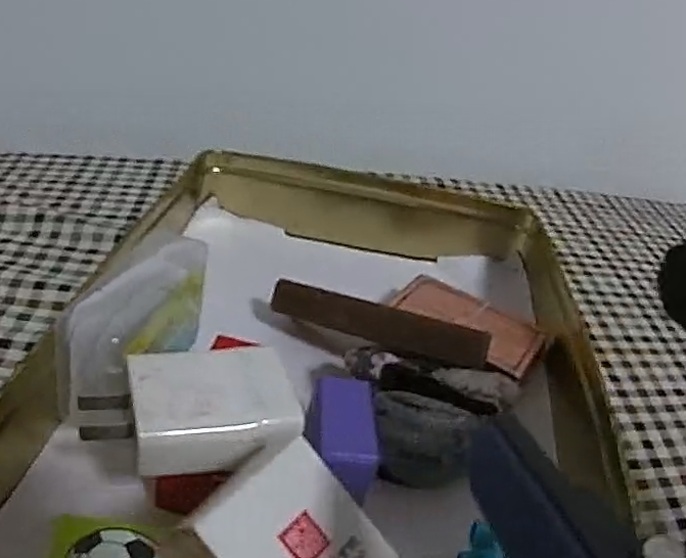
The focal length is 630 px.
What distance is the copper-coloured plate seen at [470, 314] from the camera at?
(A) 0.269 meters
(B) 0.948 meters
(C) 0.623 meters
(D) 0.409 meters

(A)

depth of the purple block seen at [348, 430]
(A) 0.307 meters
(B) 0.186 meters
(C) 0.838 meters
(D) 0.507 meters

(B)

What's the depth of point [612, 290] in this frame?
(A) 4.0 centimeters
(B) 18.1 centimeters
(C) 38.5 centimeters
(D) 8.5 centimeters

(C)

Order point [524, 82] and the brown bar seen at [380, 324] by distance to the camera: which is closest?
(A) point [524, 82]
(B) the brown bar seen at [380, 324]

(B)

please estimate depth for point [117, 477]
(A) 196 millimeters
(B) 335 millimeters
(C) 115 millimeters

(A)

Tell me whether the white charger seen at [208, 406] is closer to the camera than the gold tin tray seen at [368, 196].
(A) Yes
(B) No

(A)

